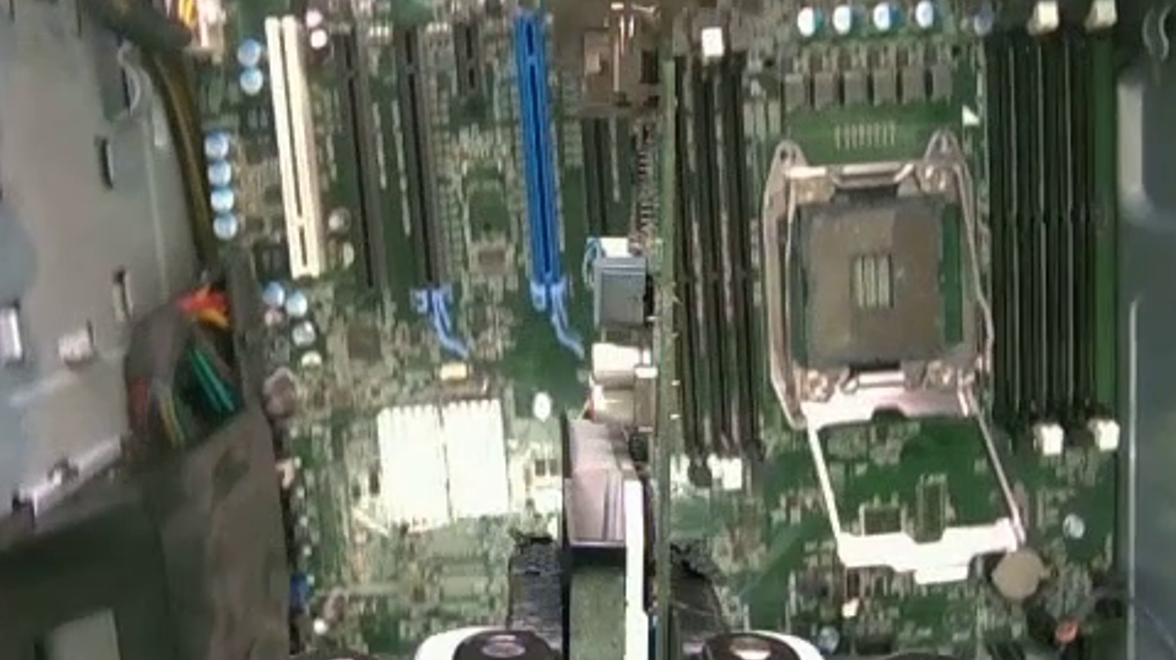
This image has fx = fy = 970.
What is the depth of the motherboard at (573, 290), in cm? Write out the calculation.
True size ≈ 30.7 cm
Opposite edges: (267, 341), (1112, 203)
Size in pixels = sqrt((1112 - 267)^2 + (341 - 203)^2) = 856 px
Distance from the camera = focal length * true size / size in pixels = 970 * 30.7 / 856 = 34.8 cm
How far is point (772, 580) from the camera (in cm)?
36.0
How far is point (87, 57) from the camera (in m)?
0.27
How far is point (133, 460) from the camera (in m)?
0.26
